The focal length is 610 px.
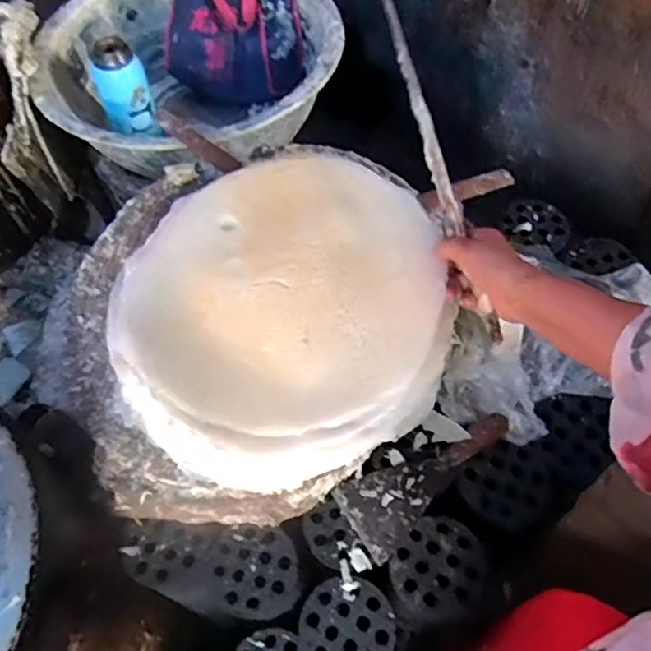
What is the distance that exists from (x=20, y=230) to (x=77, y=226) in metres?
0.12

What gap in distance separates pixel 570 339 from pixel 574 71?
1.06 metres

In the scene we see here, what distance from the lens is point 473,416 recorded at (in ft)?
2.30

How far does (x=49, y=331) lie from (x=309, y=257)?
36.1cm

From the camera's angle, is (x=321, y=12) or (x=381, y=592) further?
(x=321, y=12)

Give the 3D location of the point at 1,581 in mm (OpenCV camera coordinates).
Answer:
(-262, 207, 493)

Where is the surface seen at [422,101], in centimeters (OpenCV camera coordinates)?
(9.8, -22.7, 61.7)

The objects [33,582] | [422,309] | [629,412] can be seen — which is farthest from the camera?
[422,309]

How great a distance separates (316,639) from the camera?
617 millimetres

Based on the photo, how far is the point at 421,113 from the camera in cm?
62.3

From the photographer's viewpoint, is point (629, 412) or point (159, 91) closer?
point (629, 412)

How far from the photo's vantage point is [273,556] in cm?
66.3

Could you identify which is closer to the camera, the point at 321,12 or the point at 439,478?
the point at 439,478

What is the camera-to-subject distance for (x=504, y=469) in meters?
0.69

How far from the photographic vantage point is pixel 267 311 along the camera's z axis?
24.85 inches

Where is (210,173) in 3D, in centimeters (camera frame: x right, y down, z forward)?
(-14.7, -19.5, 78.1)

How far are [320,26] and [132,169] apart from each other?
1.293ft

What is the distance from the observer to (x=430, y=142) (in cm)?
62.0

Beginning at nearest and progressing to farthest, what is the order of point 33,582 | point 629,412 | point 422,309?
point 629,412, point 33,582, point 422,309

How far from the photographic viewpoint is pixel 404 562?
2.103 feet

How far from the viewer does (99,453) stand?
0.65 m

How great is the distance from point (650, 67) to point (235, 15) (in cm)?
84.1

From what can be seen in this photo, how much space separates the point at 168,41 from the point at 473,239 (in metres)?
0.79
